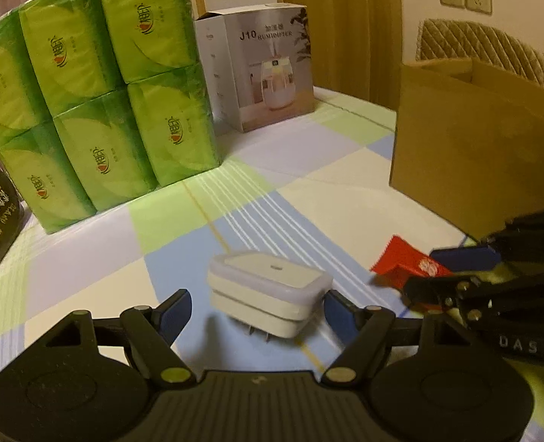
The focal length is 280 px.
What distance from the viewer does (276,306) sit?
0.134m

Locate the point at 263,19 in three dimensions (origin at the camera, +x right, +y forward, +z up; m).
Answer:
(-0.009, 0.311, 0.271)

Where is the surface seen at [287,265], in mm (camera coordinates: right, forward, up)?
(9, 173, -27)

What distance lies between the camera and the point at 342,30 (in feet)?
1.862

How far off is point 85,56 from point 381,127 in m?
0.389

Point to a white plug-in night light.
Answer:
(268, 293)

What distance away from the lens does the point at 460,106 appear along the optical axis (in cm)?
16.7

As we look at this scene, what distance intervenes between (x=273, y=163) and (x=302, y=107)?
6.21 inches

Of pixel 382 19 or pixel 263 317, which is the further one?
pixel 382 19

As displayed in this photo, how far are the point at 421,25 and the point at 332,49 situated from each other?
33.8 cm

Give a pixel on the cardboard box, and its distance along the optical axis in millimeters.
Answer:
(480,143), 167 millimeters

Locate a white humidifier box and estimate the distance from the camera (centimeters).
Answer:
(261,64), 34.9 centimeters

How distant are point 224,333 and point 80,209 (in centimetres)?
23.1

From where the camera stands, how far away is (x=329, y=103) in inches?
18.46

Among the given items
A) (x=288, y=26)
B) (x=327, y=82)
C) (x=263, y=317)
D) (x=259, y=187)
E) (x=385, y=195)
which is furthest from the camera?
(x=327, y=82)

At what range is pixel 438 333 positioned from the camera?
7.5 centimetres

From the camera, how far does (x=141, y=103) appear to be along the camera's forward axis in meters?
0.248

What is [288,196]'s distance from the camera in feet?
0.917

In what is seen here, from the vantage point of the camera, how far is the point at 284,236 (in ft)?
0.786

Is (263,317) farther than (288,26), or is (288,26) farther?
(288,26)
